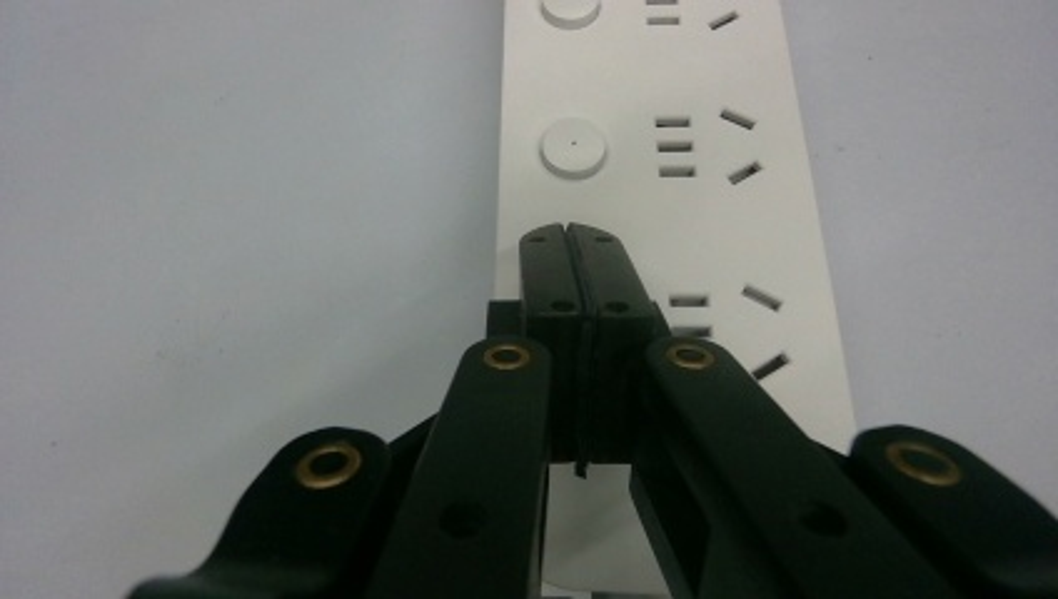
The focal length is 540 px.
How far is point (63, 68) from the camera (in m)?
0.184
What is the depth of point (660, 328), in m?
0.085
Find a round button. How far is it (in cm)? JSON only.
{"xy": [575, 143], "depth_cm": 12.4}
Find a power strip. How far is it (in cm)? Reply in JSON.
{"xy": [652, 143], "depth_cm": 12.4}
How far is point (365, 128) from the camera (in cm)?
16.7
